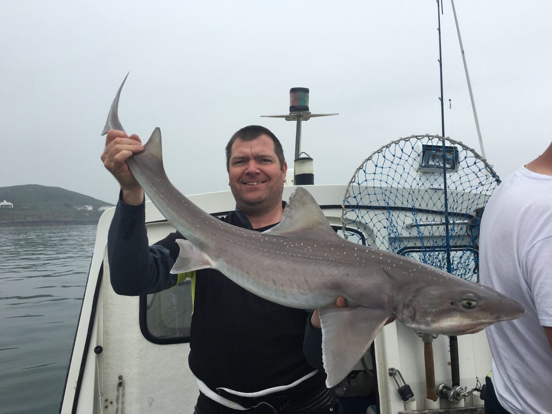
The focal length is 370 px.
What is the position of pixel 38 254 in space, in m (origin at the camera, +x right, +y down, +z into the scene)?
(-23.11, 4.59, 35.88)

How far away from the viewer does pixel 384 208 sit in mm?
4543

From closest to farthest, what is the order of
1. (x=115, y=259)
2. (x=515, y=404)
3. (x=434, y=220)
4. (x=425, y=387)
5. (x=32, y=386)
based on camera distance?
1. (x=515, y=404)
2. (x=115, y=259)
3. (x=425, y=387)
4. (x=434, y=220)
5. (x=32, y=386)

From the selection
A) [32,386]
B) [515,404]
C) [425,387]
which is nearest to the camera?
[515,404]

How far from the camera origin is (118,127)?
2.25m

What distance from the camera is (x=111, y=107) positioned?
7.40 feet

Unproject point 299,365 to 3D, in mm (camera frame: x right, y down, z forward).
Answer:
(154, 1046, 2428)

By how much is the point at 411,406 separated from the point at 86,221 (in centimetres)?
8671

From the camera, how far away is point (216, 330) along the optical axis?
245cm

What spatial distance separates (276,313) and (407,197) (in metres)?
2.84

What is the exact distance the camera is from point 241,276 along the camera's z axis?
197 centimetres

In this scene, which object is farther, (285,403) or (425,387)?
(425,387)

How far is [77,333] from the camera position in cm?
378

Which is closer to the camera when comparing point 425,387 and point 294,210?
point 294,210

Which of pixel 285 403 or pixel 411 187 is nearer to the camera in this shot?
pixel 285 403

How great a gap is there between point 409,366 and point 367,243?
137cm

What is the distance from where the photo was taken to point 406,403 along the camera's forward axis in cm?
357

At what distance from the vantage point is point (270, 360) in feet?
7.82

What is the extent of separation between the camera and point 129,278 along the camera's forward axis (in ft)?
7.29

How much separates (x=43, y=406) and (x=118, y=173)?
846 cm

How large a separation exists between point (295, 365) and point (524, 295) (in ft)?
4.60

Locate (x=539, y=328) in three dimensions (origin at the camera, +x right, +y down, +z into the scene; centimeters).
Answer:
(118, 54, 166)

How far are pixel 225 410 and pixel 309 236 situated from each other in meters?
1.35
